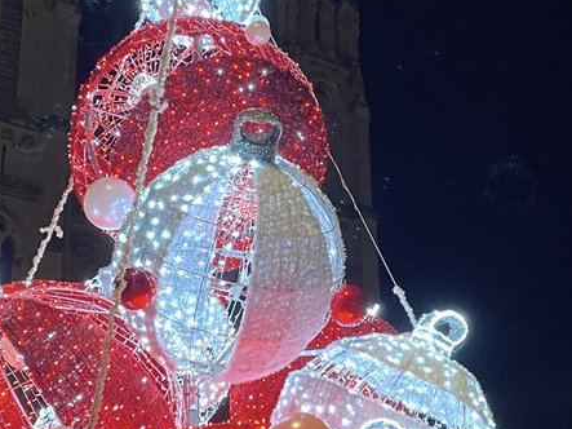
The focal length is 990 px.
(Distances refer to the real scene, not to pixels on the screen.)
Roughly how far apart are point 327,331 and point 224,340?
156cm

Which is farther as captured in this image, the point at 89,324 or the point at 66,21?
the point at 66,21

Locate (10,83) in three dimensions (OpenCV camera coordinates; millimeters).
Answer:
(-9527, -4530, 33800)

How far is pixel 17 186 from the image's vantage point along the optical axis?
3228 cm

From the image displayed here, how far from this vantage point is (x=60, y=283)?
6.18m

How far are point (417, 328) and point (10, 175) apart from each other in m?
27.7

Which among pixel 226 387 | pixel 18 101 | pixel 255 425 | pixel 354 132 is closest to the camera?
pixel 255 425

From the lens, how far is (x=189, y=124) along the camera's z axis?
6774mm

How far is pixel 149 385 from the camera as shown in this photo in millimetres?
6094

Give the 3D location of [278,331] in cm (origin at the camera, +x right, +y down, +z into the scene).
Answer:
(-5, 67, 568)

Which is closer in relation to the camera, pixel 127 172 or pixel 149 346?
pixel 149 346

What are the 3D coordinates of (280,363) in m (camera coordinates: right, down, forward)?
(-0.03, 0.91, 5.99)

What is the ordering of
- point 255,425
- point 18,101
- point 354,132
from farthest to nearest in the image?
point 354,132
point 18,101
point 255,425

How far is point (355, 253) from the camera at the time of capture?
136 ft

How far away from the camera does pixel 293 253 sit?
565 cm

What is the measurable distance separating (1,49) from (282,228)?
3034 centimetres

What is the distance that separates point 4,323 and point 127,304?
0.94 m

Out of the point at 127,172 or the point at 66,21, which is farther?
the point at 66,21

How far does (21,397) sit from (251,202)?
1.96m

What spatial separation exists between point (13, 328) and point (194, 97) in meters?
2.00

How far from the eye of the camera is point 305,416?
15.3 ft

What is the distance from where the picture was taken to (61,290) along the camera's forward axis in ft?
20.1

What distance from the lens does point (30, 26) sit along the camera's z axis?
34.4 m
